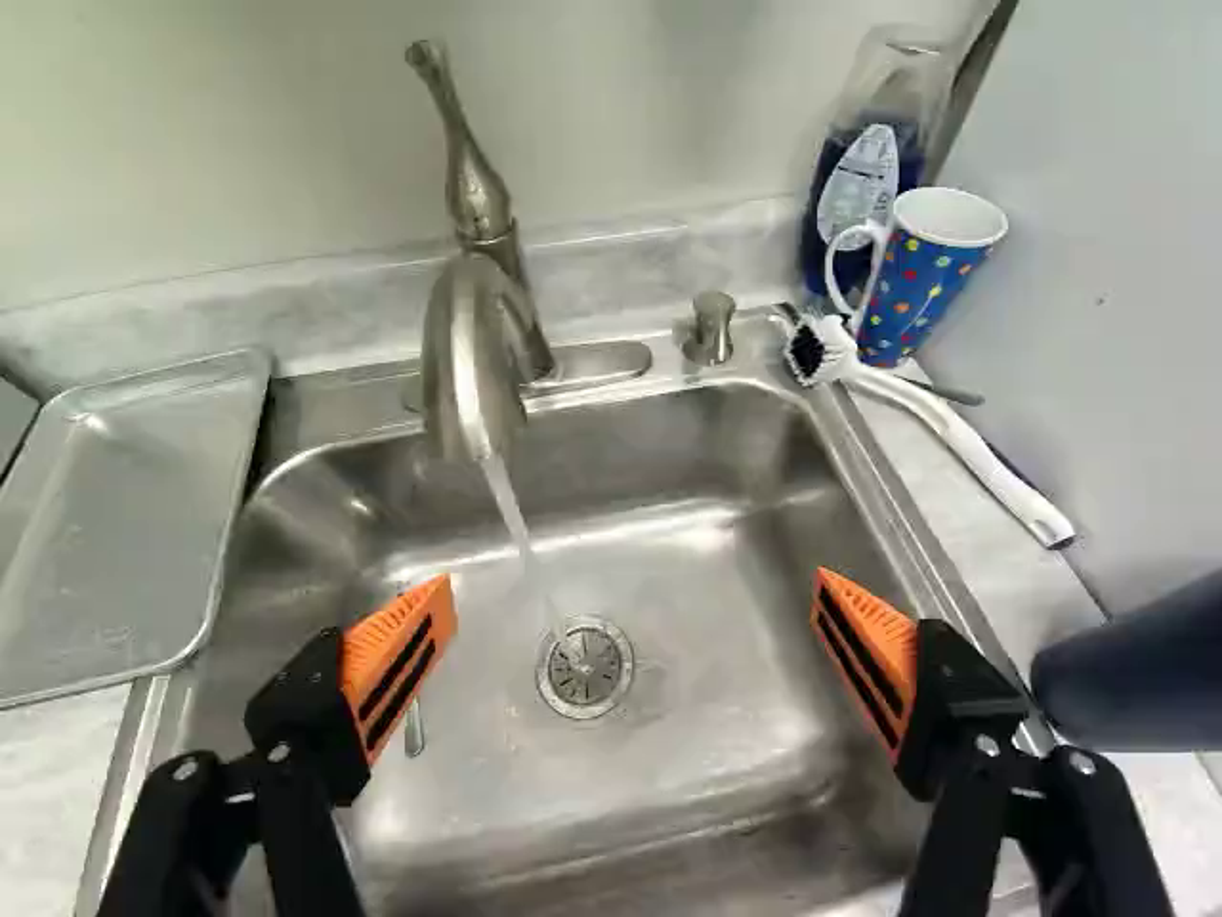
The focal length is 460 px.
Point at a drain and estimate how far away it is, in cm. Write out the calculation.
Pixel: (585, 671)
Endpoints: (543, 654), (630, 683)
Apparent span = sqrt((630 - 543)**2 + (683 - 654)**2) = 92 px
Physical span ~ 10.7 cm
Depth = focal length * physical span / apparent span = 460 * 10.7 / 92 = 53.5 cm
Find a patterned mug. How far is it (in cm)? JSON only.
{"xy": [923, 287], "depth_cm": 38.5}
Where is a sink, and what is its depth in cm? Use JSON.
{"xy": [716, 660], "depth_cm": 52.2}
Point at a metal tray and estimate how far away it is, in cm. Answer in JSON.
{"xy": [132, 516], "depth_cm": 39.0}
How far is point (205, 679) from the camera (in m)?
0.328
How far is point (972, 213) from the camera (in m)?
0.373
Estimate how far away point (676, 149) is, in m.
0.424
